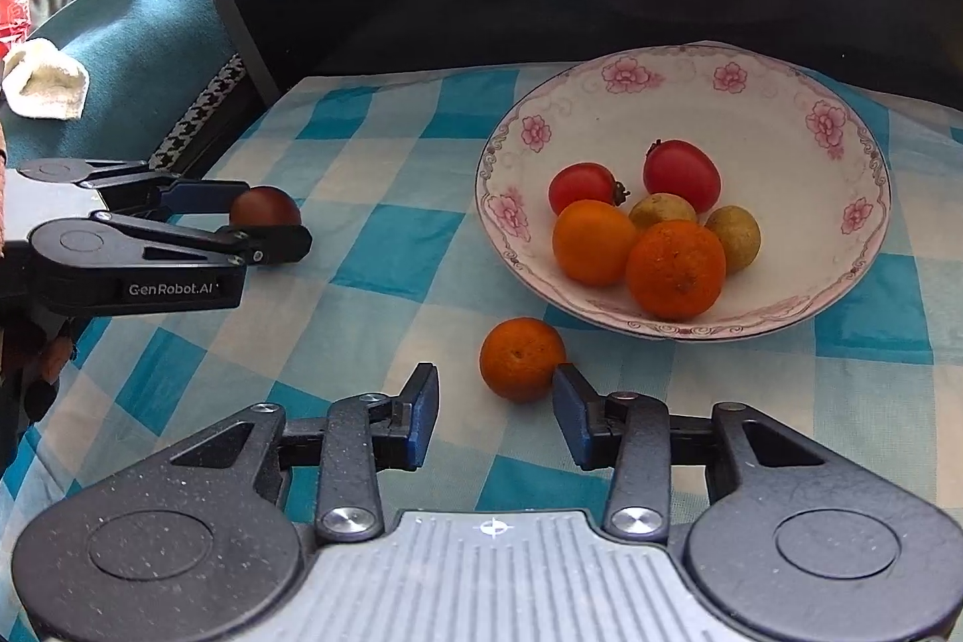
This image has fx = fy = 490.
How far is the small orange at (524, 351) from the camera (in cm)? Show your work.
Actual size: about 3.0 cm
Endpoints: (498, 396), (542, 321)
Size in the image = sqrt((542 - 498)^2 + (396 - 321)^2) = 87 px
Distance = focal length * actual size / size in the image = 490 * 3.0 / 87 = 16.9 cm
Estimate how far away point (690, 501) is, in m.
0.131
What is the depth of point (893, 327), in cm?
14.3
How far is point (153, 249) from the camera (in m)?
0.148
